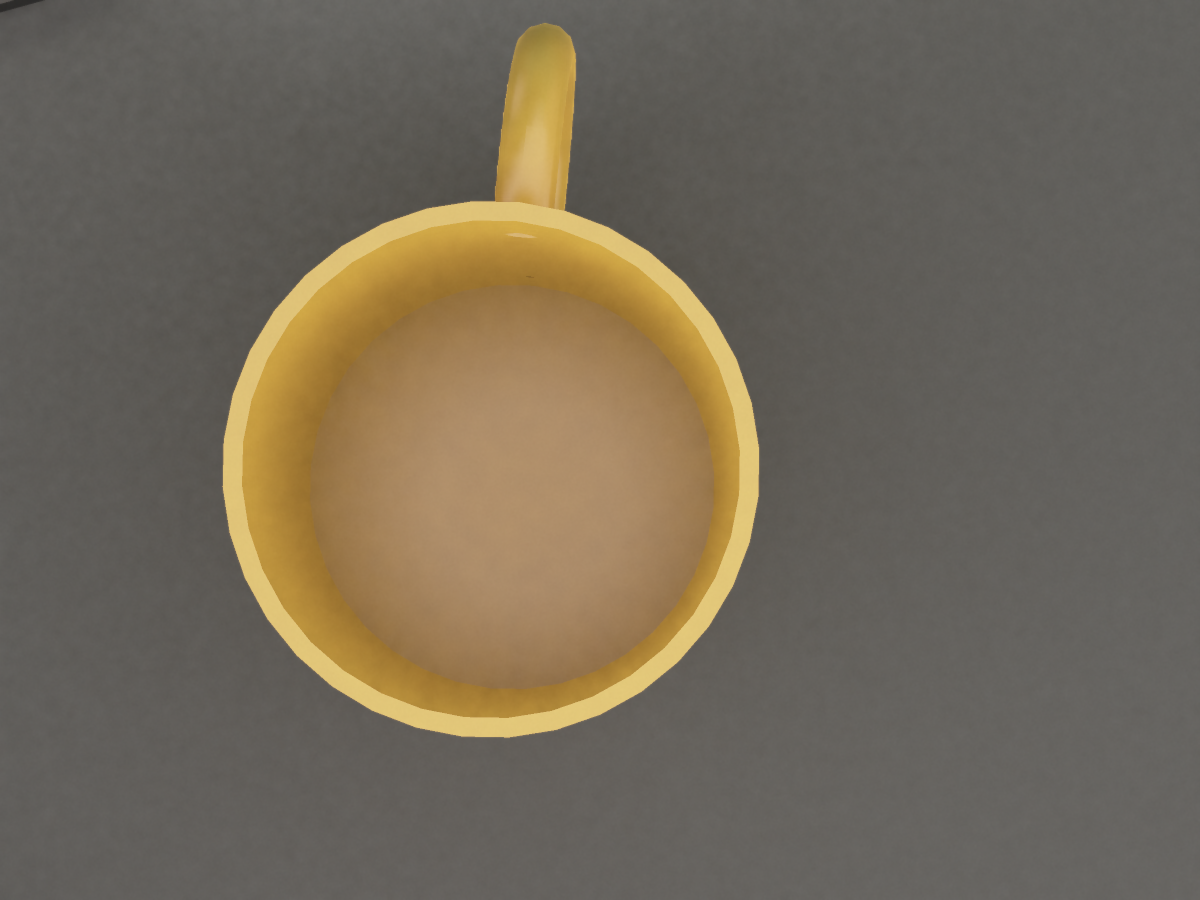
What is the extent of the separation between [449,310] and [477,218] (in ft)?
0.310

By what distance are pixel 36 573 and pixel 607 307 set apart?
0.398ft

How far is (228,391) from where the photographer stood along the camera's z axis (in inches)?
19.77

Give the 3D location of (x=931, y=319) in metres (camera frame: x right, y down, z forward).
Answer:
(0.064, -0.025, 0.503)

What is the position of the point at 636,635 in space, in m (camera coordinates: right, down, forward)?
(0.007, 0.035, 0.496)

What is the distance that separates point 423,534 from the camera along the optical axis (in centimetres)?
49.7

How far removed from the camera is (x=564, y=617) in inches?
19.54

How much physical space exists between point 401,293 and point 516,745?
93 mm

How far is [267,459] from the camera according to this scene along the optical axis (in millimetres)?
433

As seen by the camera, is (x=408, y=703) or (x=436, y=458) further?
(x=436, y=458)

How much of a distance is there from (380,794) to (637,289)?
0.403ft

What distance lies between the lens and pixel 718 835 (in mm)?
498

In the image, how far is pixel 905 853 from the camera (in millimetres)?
498

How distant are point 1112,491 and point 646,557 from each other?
0.298ft

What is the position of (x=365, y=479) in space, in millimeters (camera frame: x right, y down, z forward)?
(-45, 6, 497)

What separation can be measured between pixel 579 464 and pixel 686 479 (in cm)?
2.1

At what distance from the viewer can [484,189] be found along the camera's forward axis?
504 mm

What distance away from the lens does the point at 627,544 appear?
49.7cm

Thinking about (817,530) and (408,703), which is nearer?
(408,703)

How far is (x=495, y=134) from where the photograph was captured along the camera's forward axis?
504 millimetres
